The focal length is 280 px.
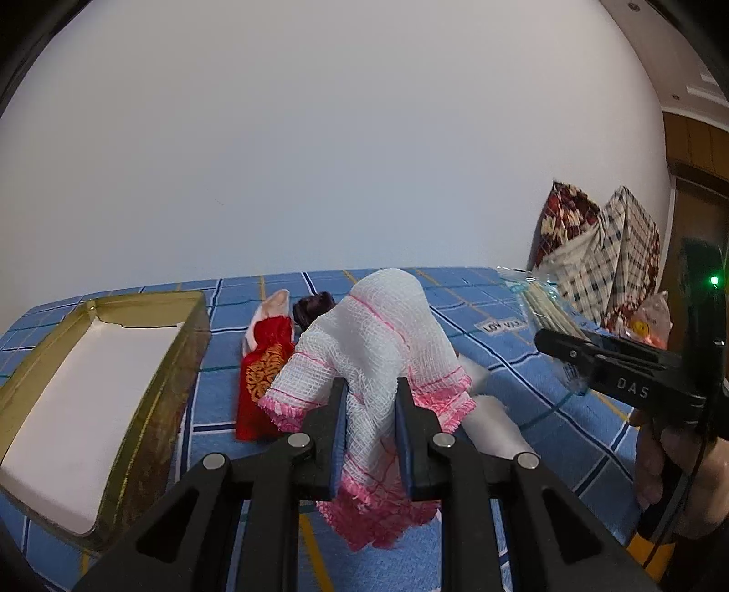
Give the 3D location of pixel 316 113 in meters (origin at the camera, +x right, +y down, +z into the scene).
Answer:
(-0.095, -0.371, 0.417)

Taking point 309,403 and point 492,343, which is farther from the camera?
point 492,343

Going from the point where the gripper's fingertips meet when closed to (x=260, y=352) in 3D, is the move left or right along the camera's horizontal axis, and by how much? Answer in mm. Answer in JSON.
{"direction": "left", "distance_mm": 82}

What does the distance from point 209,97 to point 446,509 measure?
0.573 metres

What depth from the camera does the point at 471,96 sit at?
1.685ft

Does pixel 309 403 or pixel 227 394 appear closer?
pixel 309 403

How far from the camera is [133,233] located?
35.8cm

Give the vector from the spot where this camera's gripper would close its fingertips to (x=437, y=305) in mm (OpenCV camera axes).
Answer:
(109, -48, 303)

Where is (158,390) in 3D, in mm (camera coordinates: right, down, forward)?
(-134, 49, 139)

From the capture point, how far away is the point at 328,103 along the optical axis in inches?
16.32

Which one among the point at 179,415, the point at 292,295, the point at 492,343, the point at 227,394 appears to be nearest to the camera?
the point at 179,415

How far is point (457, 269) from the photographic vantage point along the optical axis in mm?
649

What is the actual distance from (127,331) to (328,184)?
0.427 meters

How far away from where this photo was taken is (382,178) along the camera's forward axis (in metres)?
0.537

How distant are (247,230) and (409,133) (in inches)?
15.41

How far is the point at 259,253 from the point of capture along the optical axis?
49.8cm

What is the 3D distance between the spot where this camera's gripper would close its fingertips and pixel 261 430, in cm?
8.3

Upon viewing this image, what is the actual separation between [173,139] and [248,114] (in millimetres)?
140

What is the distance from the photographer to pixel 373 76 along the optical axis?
416 millimetres

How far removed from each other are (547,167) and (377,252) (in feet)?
2.369

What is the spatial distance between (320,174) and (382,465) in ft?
1.668

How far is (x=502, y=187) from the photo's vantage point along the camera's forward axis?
689 millimetres

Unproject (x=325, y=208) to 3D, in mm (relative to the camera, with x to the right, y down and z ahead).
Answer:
(-83, -205, 517)

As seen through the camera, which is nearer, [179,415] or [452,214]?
[179,415]

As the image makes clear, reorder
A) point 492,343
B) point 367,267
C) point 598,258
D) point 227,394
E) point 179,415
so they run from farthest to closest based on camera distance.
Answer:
point 598,258
point 367,267
point 492,343
point 227,394
point 179,415

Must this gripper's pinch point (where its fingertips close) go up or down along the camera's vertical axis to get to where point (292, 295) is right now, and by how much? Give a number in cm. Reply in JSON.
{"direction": "up", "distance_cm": 6.2}

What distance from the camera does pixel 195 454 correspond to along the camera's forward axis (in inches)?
5.75
